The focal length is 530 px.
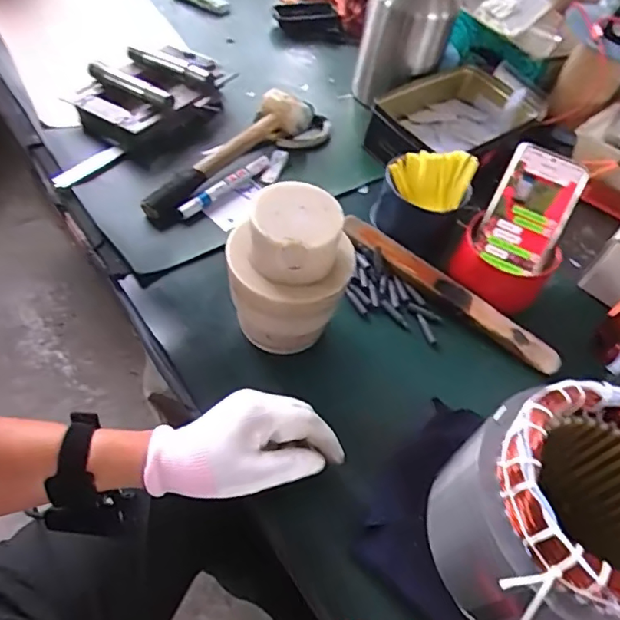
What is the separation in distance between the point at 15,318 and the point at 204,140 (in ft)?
3.28

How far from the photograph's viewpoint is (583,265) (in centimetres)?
68.3

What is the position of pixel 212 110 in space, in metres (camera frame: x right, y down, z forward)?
(-0.142, -0.292, 0.782)

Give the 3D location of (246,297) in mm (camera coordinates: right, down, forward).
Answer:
(-57, -11, 481)

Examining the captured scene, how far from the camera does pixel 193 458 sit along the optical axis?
410mm

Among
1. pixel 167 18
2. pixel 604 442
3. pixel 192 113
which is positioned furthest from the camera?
pixel 167 18

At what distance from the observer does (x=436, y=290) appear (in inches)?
23.51

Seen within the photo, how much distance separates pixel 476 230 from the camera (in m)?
0.61

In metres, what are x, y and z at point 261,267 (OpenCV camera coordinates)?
(-0.041, -0.036, 0.452)

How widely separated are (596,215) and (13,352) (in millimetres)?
1327

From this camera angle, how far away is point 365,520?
1.429 feet

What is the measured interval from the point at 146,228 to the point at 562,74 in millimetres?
687

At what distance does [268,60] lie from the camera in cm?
90.7

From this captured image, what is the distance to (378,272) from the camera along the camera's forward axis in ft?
2.00

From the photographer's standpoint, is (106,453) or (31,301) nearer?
(106,453)

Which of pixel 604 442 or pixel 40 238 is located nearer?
pixel 604 442

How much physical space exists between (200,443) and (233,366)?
0.459ft

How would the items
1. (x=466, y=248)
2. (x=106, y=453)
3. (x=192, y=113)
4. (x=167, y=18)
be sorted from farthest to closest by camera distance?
(x=167, y=18)
(x=192, y=113)
(x=466, y=248)
(x=106, y=453)

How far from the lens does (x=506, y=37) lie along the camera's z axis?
34.75 inches

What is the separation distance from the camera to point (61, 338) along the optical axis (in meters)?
1.41

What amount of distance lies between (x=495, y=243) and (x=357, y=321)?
0.18m

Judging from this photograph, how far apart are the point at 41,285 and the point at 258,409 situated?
1.27 metres
